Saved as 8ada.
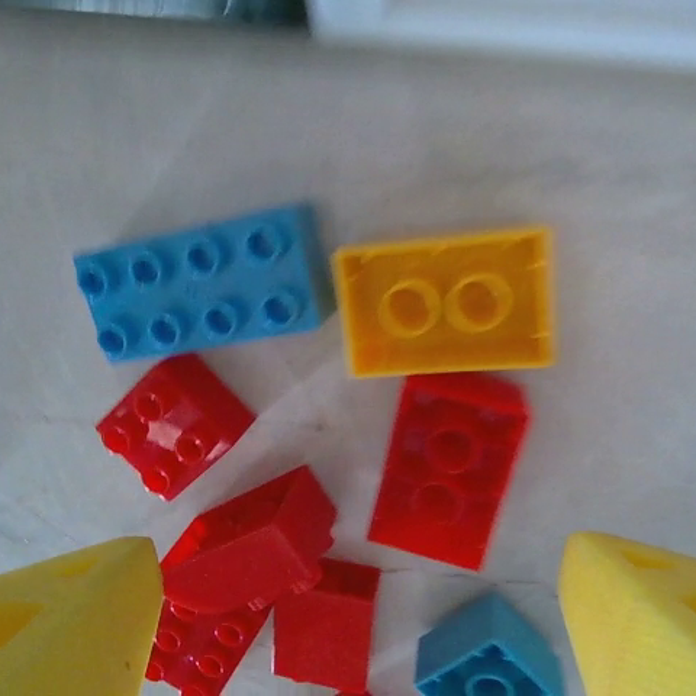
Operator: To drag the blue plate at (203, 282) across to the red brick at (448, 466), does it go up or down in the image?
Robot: Down
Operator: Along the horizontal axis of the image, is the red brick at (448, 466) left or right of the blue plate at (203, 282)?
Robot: Right
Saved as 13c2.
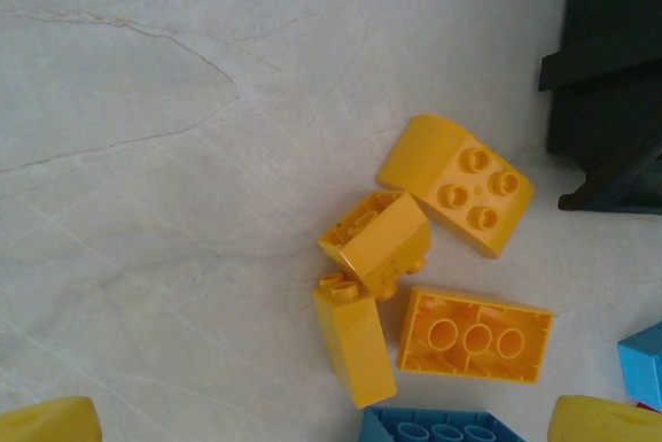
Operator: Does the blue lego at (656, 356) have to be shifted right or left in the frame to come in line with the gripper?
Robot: Left
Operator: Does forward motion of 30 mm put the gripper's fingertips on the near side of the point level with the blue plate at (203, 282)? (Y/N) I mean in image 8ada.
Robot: Y
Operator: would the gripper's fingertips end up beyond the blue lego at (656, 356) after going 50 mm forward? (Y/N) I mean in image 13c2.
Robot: N
